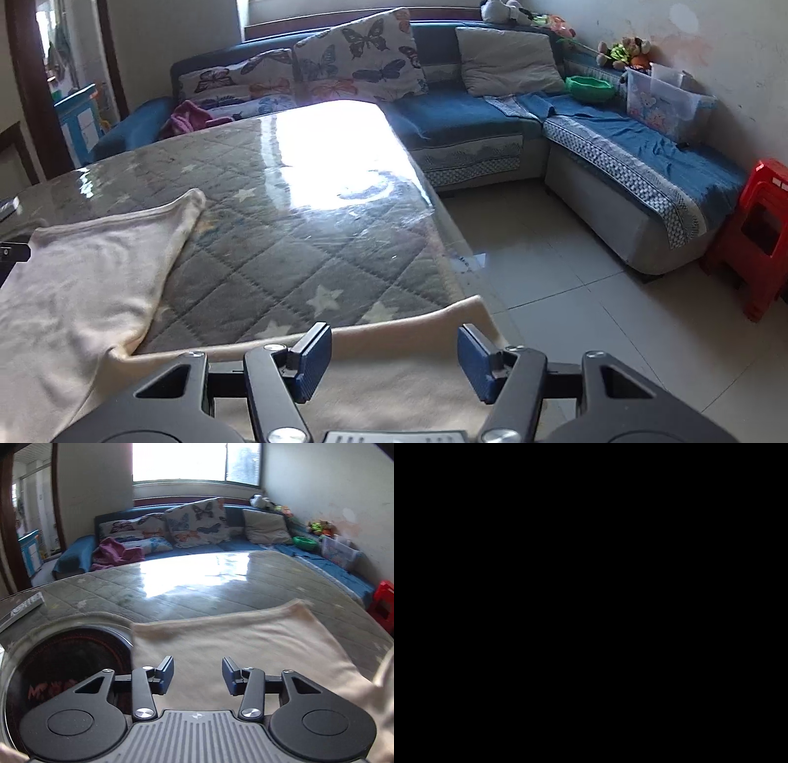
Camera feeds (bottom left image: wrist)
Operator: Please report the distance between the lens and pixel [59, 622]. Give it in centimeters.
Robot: 25.9
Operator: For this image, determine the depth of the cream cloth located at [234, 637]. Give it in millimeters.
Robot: 234
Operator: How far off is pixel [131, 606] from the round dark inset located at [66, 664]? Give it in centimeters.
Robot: 14.4
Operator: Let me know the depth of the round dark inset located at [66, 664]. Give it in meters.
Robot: 0.197
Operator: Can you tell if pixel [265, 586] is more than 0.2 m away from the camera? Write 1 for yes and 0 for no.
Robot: 1
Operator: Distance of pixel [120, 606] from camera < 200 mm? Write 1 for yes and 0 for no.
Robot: 0
